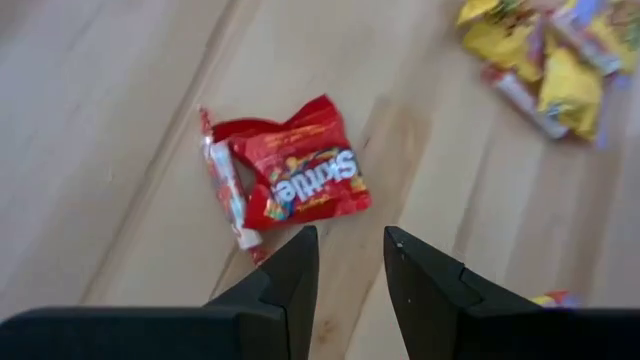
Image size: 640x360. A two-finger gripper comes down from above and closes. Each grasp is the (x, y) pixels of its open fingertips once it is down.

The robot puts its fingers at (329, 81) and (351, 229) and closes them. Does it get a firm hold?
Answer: Yes

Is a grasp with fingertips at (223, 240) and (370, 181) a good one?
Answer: Yes

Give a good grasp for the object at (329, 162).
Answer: [[209, 206], [354, 142]]

